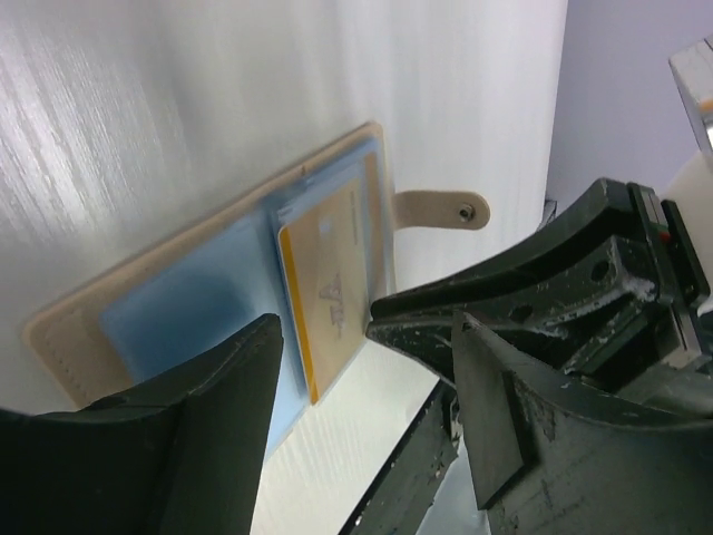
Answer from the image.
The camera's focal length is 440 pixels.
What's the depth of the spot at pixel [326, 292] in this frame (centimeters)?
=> Roughly 18.5 centimetres from the viewpoint.
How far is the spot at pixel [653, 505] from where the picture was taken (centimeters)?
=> About 4.9 centimetres from the camera.
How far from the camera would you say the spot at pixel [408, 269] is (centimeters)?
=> Roughly 27.0 centimetres from the viewpoint.
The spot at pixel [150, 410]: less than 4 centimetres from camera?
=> Nope
